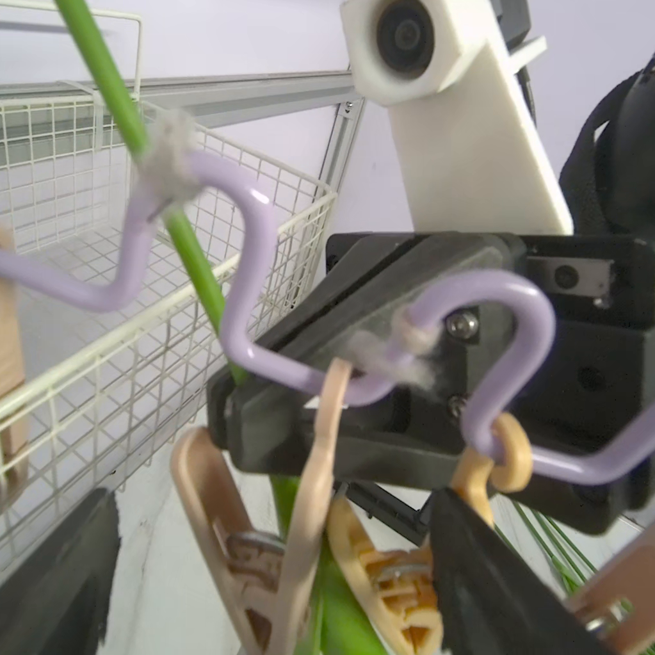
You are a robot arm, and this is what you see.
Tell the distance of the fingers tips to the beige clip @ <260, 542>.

0.8 cm.

